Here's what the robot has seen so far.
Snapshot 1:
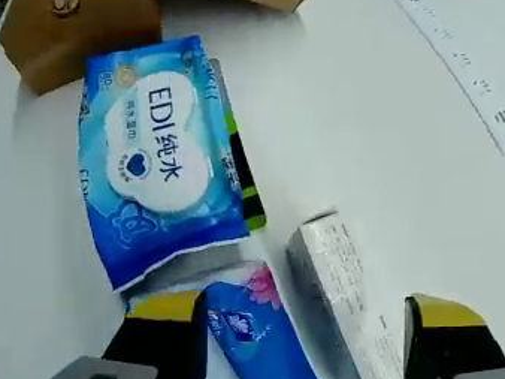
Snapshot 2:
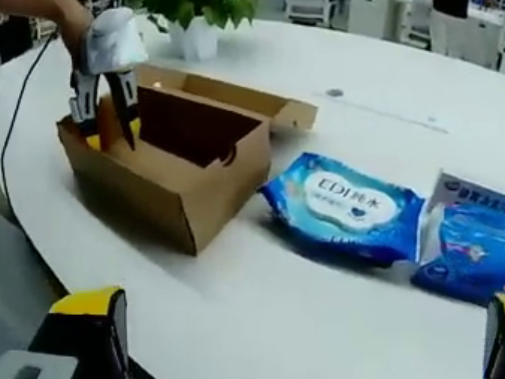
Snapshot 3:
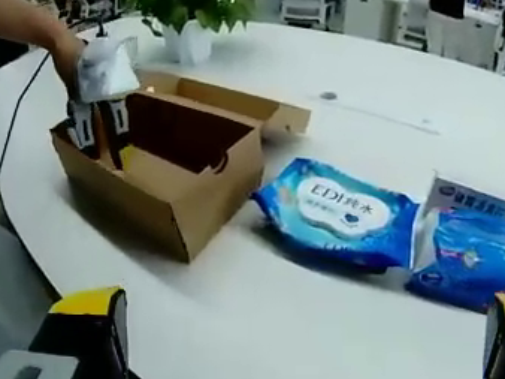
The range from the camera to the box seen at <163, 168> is 46 centimeters.
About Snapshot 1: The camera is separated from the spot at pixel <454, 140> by 25 centimeters.
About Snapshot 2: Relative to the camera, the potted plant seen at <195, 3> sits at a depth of 70 centimeters.
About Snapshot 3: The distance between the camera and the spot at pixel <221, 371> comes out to 24 centimeters.
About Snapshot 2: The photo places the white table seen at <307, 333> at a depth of 26 centimeters.
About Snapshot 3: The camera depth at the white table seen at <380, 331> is 26 centimeters.
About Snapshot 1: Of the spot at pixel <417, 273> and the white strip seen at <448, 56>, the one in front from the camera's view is the spot at pixel <417, 273>.
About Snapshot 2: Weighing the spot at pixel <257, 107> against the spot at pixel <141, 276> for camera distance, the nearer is the spot at pixel <141, 276>.
